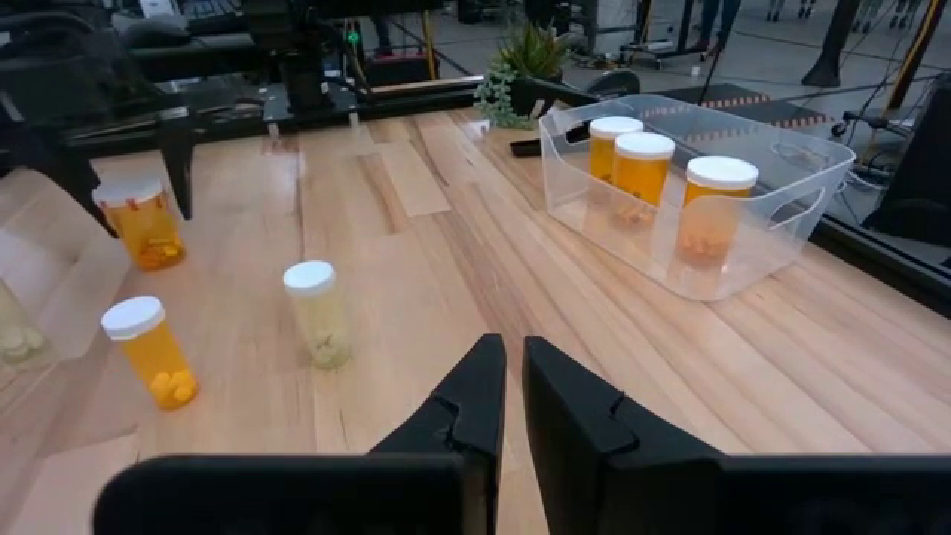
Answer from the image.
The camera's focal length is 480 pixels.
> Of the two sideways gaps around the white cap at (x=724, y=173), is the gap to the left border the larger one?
yes
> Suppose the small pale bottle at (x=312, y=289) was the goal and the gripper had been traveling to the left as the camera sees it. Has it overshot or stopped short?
stopped short
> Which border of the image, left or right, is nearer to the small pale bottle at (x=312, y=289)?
left
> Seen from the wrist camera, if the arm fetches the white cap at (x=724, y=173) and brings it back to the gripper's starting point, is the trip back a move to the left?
yes
